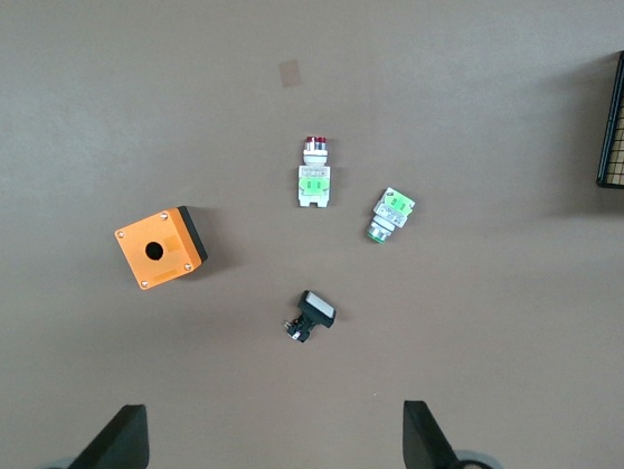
From where this photo was taken, how far away is the button located at (313, 177)? In millimetres, please. A rough figure will do. Say it as you would aloud.
=> Five hundred eighteen millimetres.
Based on this photo, what's the distance between the surface at (74, 8) and the button located at (313, 177)? In millimetres, please. A rough figure will do. Say it as you would aloud.
=> Three hundred forty-six millimetres.
Work out how far the surface at (74, 8) is from the camera's viewpoint. In millimetres, please. A rough figure will do. Say it as you would aloud.
=> Five hundred thirteen millimetres.
Distance of the surface at (331, 357) relative to the surface at (16, 177)? In millimetres, please. A rough figure will do. Say it as you would aloud.
=> Four hundred seventy-two millimetres.
Looking at this photo, what's the depth of the surface at (614, 297)? In millimetres, please. A rough figure will do. Say it as you would aloud.
=> Five hundred fifty-five millimetres.
What's the spatial distance between the surface at (396, 217) and the surface at (614, 297)? In millimetres, please. A rough figure will do. Say it as you would aloud.
=> Three hundred seven millimetres.
Find the depth of the surface at (396, 217). In millimetres, please. A rough figure will do. Say it as you would aloud.
=> Five hundred nineteen millimetres.
